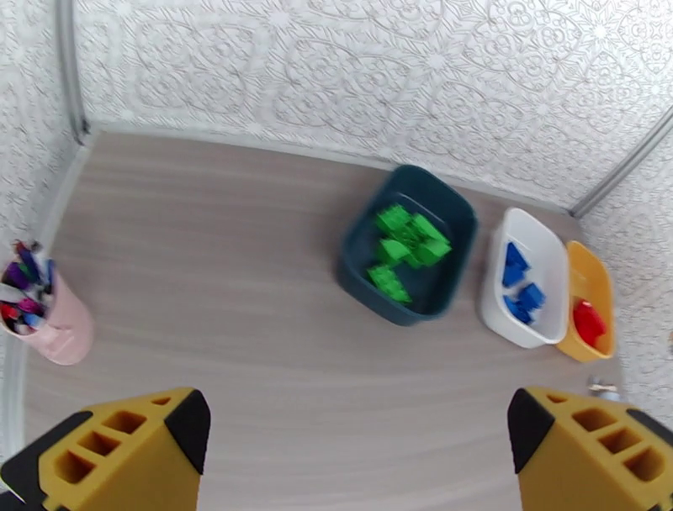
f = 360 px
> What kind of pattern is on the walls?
An ornate floral, geometric pattern
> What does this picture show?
A robot gripper's two yellow and black fingers are over a greyish wood-look surface with three bins of coloured pieces and a cup of pens, enclosed by patterned white walls.
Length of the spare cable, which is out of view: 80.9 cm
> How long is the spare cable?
The spare cable is 80.9 cm long.
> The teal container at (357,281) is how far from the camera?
42.9 centimeters
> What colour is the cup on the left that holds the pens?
The cup is pink.
